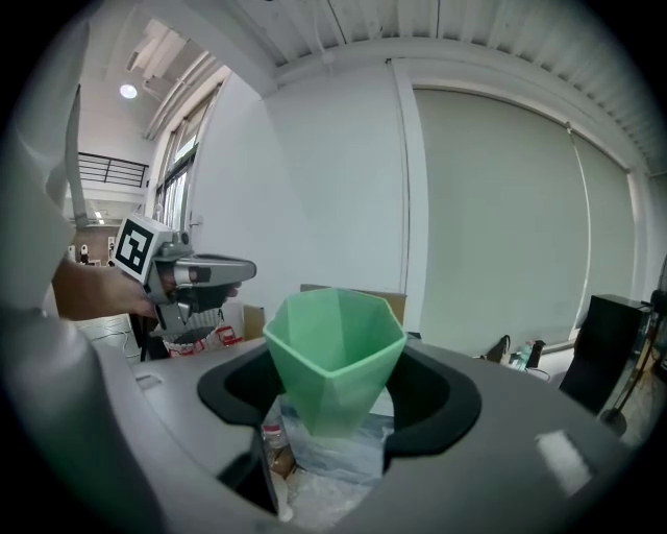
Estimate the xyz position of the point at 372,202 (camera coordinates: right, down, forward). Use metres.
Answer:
(0.210, -0.345, 0.826)

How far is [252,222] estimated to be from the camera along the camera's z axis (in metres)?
1.117

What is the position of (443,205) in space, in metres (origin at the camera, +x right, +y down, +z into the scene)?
(0.706, -0.385, 0.870)

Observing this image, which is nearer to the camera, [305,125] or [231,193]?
[305,125]

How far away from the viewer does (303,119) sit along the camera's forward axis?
91.5 cm

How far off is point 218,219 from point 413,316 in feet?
5.768

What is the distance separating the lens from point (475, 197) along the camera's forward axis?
2.583 feet

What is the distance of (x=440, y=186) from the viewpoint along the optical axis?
0.860 meters

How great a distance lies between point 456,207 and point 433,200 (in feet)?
0.550

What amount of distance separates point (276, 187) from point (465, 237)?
1329 mm

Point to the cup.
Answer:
(334,345)

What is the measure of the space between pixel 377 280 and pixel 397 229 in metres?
0.291

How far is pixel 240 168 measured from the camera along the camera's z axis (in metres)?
1.145

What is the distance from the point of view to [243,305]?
3.910ft

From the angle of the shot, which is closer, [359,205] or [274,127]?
[359,205]

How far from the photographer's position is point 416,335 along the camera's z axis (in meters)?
0.731

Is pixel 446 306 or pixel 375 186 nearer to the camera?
pixel 375 186

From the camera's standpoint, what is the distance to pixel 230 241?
122.1 centimetres
